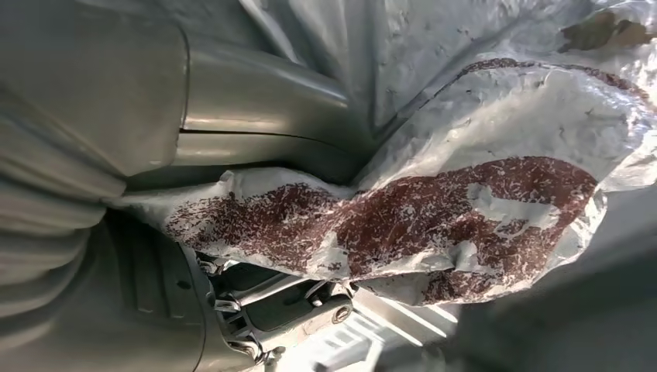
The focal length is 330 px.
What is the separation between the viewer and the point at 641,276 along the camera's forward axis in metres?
2.574

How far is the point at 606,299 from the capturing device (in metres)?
2.773
